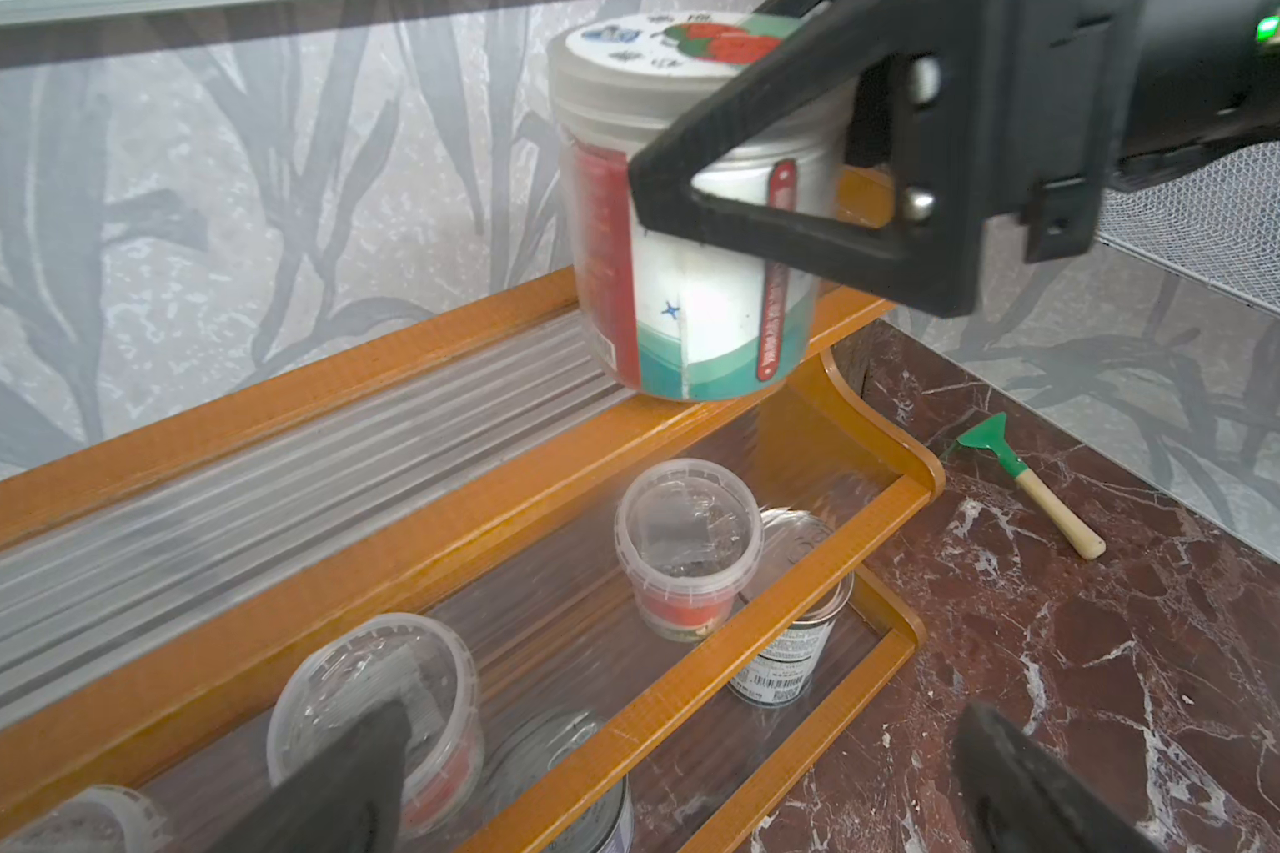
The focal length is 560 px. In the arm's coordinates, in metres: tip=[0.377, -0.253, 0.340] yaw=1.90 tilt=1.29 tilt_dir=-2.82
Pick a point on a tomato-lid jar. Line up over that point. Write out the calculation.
Tomato-lid jar: at (693, 269)
Where the gripper would land: below the picture
Gap right in the picture ≈ 0.003 m
Gap up in the picture ≈ 0.109 m
Picture right, in the arm's axes = (cos(yaw), sin(yaw)) = (cos(1.90), sin(1.90)) = (-0.323, 0.946)
Picture up, in the arm's axes = (-sin(yaw), cos(yaw)) = (-0.946, -0.323)
Move = gap right · picture right + gap up · picture up = 0.003 · (-0.323, 0.946) + 0.109 · (-0.946, -0.323) = (-0.104, -0.032) m
Target = tip + move = (0.377, -0.253) + (-0.104, -0.032) = (0.273, -0.285) m
Length of the move = √((-0.104)² + (-0.032)²) = 0.109 m
Lined up to begin with (within 0.02 m)? 0.109 ≥ 0.02, so no
